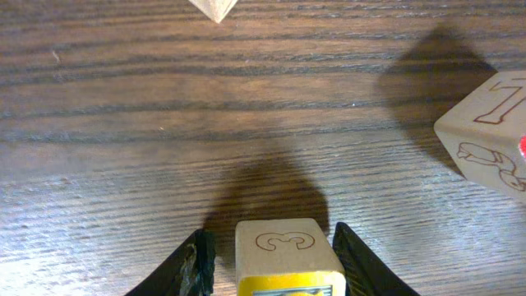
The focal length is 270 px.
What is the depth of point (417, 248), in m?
0.109
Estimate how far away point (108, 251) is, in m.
0.096
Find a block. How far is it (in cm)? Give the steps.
Pixel: (288, 262)
Edges: (236, 257), (336, 257)
Size in pixels = 336 − 236 = 100 px
Physical size ≈ 2.9 cm
Distance from the camera = focal length × physical size / size in pixels = 270 × 2.9 / 100 = 7.8 cm
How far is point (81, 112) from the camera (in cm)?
8.4
